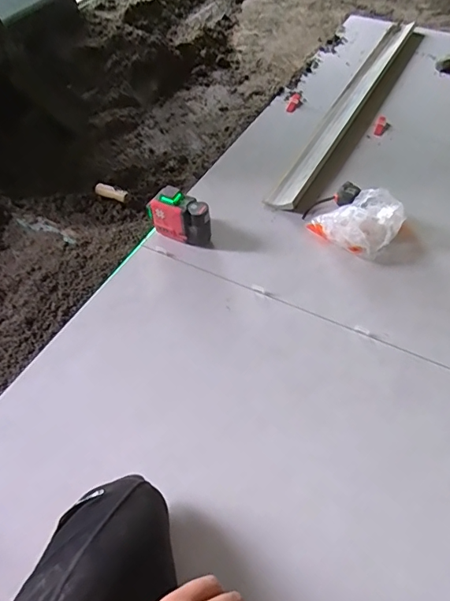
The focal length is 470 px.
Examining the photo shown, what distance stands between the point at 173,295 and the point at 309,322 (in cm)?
29.2

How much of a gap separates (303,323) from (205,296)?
0.22m

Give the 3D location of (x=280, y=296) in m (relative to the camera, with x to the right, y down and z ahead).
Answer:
(0.118, -0.009, 1.014)

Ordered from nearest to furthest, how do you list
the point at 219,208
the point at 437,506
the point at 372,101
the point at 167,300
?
1. the point at 437,506
2. the point at 167,300
3. the point at 219,208
4. the point at 372,101

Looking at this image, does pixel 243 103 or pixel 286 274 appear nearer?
pixel 286 274

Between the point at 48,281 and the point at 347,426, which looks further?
the point at 48,281

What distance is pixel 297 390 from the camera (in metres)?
0.88

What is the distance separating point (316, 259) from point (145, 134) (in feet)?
2.74

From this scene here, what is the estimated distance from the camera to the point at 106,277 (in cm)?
108.0

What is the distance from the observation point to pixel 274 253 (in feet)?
3.63

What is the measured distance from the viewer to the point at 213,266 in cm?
106.9

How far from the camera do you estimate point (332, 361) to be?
2.965 ft

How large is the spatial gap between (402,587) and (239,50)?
6.239 feet

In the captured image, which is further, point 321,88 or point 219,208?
point 321,88

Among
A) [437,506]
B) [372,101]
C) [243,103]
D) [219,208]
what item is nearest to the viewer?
[437,506]

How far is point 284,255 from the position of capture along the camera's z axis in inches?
43.20

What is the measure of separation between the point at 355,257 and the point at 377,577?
630 mm

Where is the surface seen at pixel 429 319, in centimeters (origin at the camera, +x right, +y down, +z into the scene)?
(41.8, 3.8, 97.2)

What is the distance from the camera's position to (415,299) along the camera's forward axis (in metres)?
1.00

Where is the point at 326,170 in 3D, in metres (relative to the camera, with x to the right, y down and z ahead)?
(0.270, -0.345, 1.261)

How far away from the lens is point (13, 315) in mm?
1007

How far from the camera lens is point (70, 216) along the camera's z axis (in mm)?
1338

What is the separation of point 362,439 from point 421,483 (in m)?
0.11
